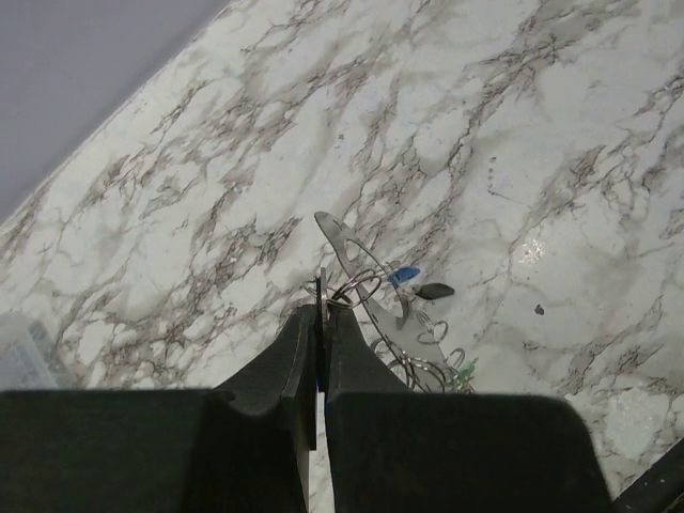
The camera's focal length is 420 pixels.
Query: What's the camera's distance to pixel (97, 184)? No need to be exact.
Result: 56 cm.
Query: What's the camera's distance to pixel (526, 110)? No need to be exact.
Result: 42 cm.
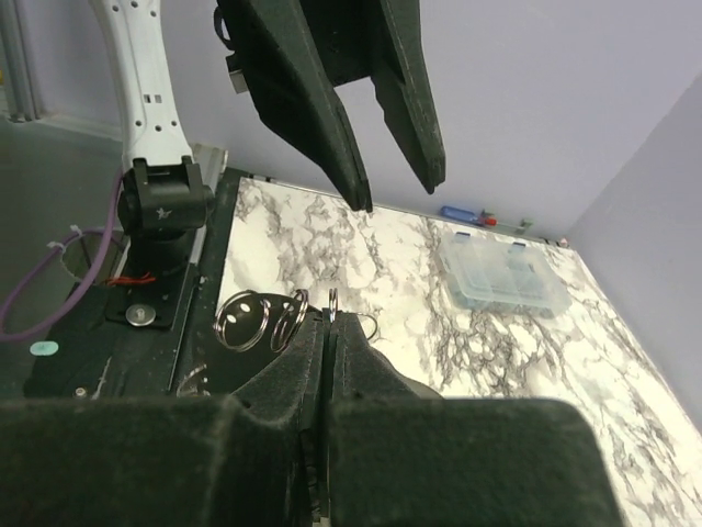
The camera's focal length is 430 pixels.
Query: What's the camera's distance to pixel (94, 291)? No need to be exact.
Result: 48 cm.
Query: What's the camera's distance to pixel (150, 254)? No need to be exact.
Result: 50 cm.
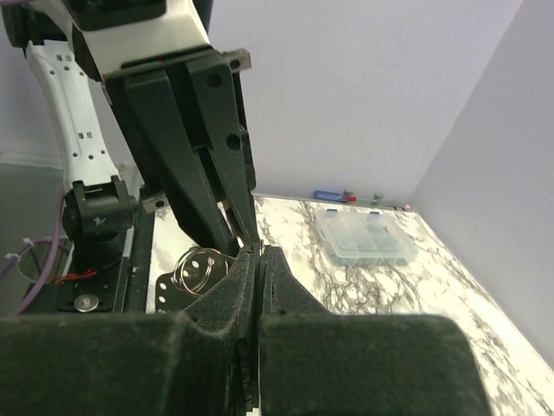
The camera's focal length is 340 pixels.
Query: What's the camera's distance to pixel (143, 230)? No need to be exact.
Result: 62 cm.
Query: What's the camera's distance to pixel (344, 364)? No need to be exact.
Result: 3 cm.
